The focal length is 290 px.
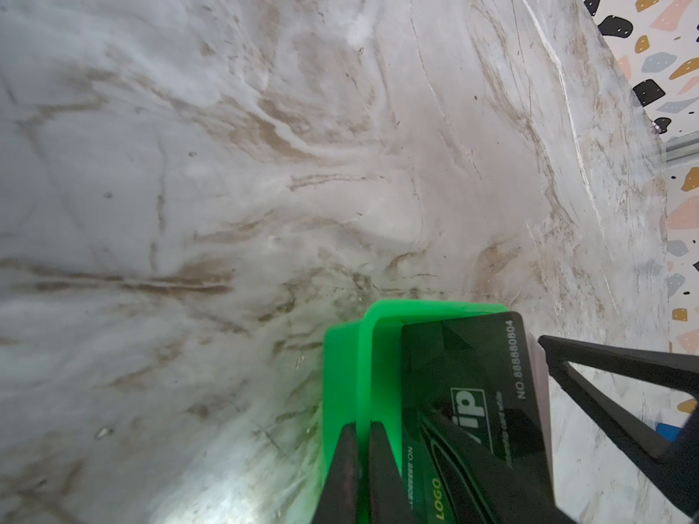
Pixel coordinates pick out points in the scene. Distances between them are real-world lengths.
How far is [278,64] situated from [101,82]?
0.063 meters

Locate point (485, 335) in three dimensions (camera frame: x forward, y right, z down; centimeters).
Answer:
(11.8, 5.7, 2.9)

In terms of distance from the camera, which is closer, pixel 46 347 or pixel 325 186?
pixel 46 347

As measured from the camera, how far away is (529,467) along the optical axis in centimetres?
10.0

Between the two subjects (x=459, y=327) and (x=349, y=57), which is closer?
(x=459, y=327)

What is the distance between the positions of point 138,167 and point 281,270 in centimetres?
5.8

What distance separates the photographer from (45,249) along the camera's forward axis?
0.292ft

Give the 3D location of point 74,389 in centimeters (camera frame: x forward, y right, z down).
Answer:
(8.9, -8.1, 3.5)

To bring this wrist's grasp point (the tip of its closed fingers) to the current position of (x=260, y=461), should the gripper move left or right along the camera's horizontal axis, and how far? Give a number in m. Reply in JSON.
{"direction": "left", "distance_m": 0.038}

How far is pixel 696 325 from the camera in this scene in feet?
1.561

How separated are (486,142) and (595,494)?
0.331 metres

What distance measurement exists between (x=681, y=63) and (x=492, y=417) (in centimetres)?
60.1

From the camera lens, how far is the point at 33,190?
0.089 meters

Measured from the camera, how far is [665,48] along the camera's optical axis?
0.395m

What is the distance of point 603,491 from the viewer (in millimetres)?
277

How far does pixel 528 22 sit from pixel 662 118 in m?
0.449

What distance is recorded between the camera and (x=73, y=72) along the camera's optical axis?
0.317 feet

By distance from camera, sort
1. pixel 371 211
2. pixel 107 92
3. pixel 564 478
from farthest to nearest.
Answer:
pixel 564 478 → pixel 371 211 → pixel 107 92

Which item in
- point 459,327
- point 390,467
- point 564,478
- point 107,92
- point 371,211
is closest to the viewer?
point 390,467

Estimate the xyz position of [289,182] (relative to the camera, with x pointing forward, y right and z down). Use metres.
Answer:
(0.130, -0.026, -0.032)

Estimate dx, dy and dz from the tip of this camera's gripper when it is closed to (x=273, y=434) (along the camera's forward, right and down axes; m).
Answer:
(0.025, -0.034, 0.010)

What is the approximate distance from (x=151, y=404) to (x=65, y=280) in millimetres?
43

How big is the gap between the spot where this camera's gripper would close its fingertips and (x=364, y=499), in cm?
1.6

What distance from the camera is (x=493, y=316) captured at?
0.118m

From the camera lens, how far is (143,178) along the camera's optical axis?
103 mm

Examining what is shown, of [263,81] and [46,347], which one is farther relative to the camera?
[263,81]

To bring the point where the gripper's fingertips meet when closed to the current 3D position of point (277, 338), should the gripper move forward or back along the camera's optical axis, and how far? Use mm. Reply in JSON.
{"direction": "forward", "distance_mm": 29}
